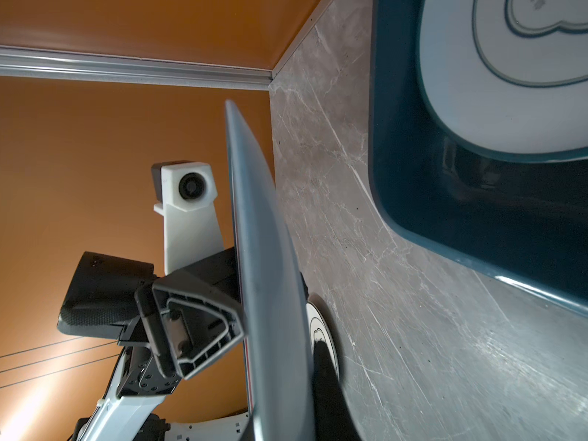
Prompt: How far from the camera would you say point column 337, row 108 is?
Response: 0.383 metres

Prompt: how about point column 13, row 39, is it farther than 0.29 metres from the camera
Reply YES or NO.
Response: YES

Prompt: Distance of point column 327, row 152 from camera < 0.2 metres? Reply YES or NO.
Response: NO

